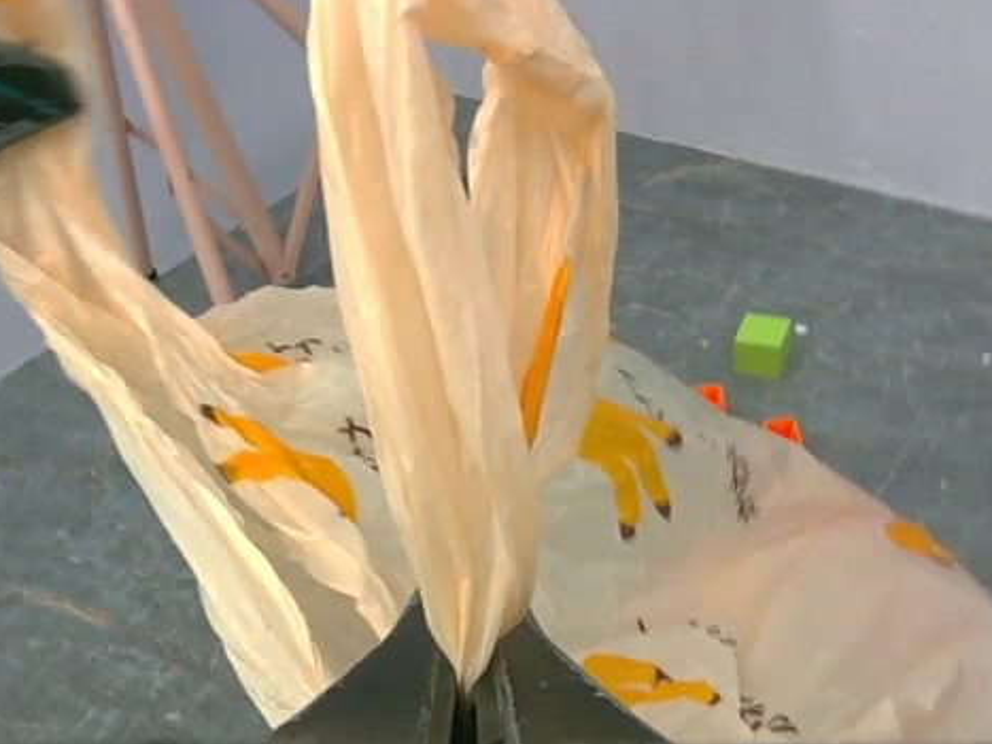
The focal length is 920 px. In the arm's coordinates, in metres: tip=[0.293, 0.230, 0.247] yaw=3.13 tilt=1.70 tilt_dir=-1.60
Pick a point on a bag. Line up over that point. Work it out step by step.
Bag: at (398, 434)
Where the gripper would land: (470, 580)
Offset right in the picture ≈ 0.002 m
Offset up in the picture ≈ -0.020 m, after correcting for the viewing angle (in raw pixels, the point is above the landing spot)
Picture right, in the arm's axes = (cos(yaw), sin(yaw)) = (cos(3.13), sin(3.13)) = (-1.000, 0.012)
Picture up, in the arm's axes = (-sin(yaw), cos(yaw)) = (-0.012, -1.000)
Move = offset right · picture right + offset up · picture up = 0.002 · (-1.000, 0.012) + (-0.020) · (-0.012, -1.000) = (-0.002, 0.020) m
New position = tip + move = (0.293, 0.230) + (-0.002, 0.020) = (0.291, 0.250) m
Distance to move = √((-0.002)² + 0.020²) = 0.02010 m
Already lined up (within 0.02 m)? 0.02010 ≥ 0.02, so no
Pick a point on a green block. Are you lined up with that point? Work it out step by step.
Green block: at (765, 332)
Where the gripper would land: (470, 580)
Offset right in the picture ≈ 0.117 m
Offset up in the picture ≈ 0.319 m
Picture right, in the arm's axes = (cos(yaw), sin(yaw)) = (cos(3.13), sin(3.13)) = (-1.000, 0.012)
Picture up, in the arm's axes = (-sin(yaw), cos(yaw)) = (-0.012, -1.000)
Move = offset right · picture right + offset up · picture up = 0.117 · (-1.000, 0.012) + 0.319 · (-0.012, -1.000) = (-0.121, -0.318) m
New position = tip + move = (0.293, 0.230) + (-0.121, -0.318) = (0.172, -0.088) m
Distance to move = √((-0.121)² + (-0.318)²) = 0.340 m
Lined up (within 0.02 m)? 0.340 ≥ 0.02, so no
